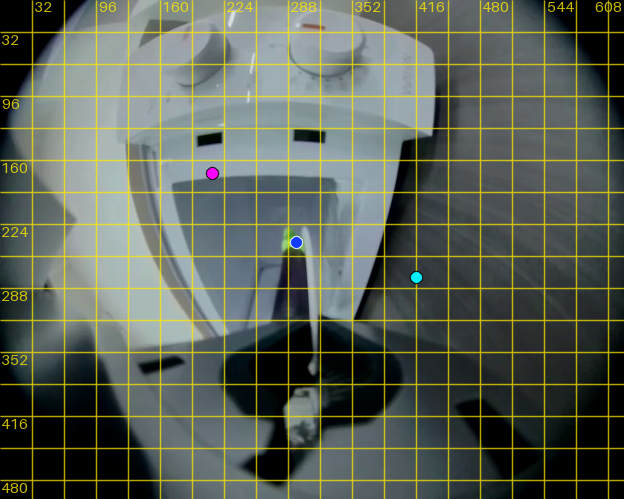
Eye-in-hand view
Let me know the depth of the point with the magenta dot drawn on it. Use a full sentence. Measured from the camera, the point with the magenta dot drawn on it is 98 millimetres away.
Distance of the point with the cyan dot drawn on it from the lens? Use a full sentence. The estimated depth of the point with the cyan dot drawn on it from the camera is 108 millimetres.
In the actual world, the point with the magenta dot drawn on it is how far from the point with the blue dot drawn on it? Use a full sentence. The distance separating the point with the magenta dot drawn on it and the point with the blue dot drawn on it is roughly 106 millimetres.
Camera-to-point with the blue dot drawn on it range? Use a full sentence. Measured from the camera, the point with the blue dot drawn on it is 165 millimetres away.
